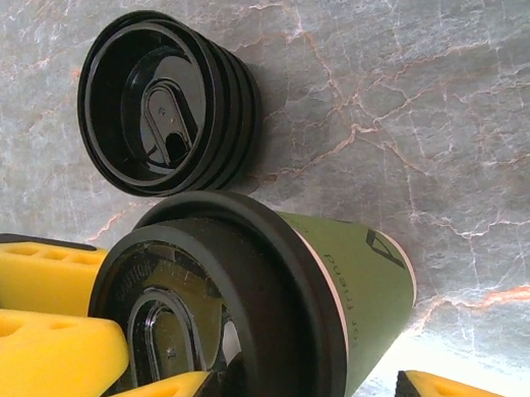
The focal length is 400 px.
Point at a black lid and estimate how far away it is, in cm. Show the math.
Position in the image: (170, 104)
Edge pixels: (83, 66), (246, 163)
Apparent span = sqrt((246 - 83)^2 + (163 - 66)^2) = 190 px
True span: about 9.9 cm
Depth = focal length * true span / apparent span = 400 * 9.9 / 190 = 20.8 cm
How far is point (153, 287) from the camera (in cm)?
11.2
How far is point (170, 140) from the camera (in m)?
0.212
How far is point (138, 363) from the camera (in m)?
0.117
